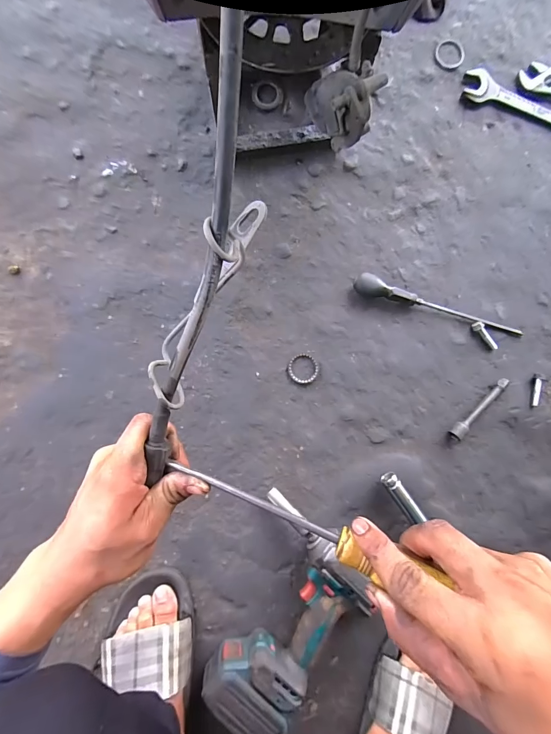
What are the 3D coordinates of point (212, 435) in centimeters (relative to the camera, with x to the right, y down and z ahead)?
(-9.6, 10.4, 52.0)

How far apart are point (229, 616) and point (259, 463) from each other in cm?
21.8

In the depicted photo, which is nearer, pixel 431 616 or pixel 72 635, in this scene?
pixel 431 616

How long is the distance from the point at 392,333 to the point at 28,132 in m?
0.676

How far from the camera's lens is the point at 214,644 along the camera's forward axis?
487 mm

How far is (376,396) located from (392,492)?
145mm

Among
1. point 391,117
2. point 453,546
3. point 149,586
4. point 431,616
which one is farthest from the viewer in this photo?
point 391,117

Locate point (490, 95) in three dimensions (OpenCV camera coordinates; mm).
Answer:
(380, -480, 604)

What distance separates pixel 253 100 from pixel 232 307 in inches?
14.37

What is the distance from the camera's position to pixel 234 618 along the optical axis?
19.42 inches

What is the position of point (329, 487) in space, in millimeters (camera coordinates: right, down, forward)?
(85, 188, 532)

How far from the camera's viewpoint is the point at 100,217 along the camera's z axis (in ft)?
1.809

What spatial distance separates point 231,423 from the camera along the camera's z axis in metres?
0.524

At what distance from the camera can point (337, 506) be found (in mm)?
530

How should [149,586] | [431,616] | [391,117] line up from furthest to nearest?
[391,117] > [149,586] > [431,616]

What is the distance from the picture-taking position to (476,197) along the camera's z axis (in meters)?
0.597

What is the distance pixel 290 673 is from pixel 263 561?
0.130 m

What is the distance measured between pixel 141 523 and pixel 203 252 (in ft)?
1.459

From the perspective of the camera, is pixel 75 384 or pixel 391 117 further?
pixel 391 117

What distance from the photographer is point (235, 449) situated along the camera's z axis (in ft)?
1.710

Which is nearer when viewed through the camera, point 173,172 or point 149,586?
point 149,586

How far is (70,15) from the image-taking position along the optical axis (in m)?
0.572

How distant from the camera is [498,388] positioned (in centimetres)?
55.5
